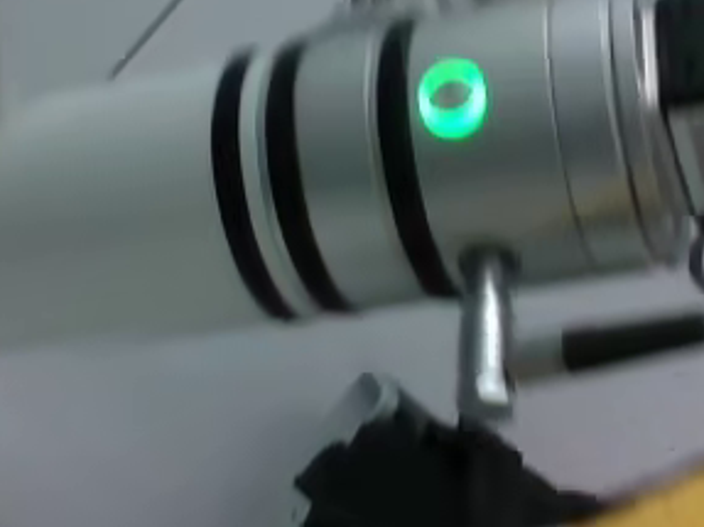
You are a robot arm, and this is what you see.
Please determine whether point (65,405) is closer to the camera than point (268,508). Reply YES or NO. NO
Distance from camera: which is greater, point (126,525) or point (499,498)? Tell me briefly. Point (126,525), by depth.
Point (8,486): less than 1000 mm from camera? Reply YES or NO. YES
What distance separates point (248,400) from the camera? Tell me briefly. Around 750 mm.
Depth to point (641,295), please. Answer in a sentence. I'd estimate 790 mm.
